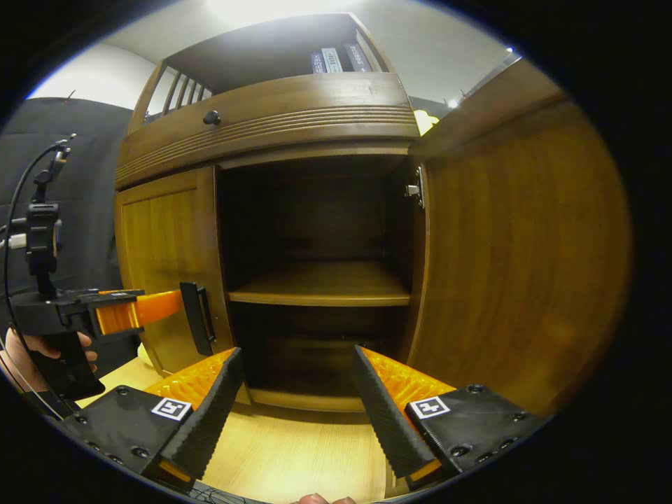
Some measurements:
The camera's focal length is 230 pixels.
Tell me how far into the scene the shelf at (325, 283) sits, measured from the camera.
Approximately 0.353 meters.
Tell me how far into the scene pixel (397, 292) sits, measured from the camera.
Approximately 0.303 meters.
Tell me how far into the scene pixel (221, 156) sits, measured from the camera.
Approximately 0.242 meters.
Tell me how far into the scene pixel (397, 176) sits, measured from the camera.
Approximately 0.341 meters.
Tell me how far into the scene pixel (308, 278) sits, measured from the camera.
Approximately 0.389 meters.
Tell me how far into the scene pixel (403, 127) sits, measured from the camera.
Approximately 0.229 meters.
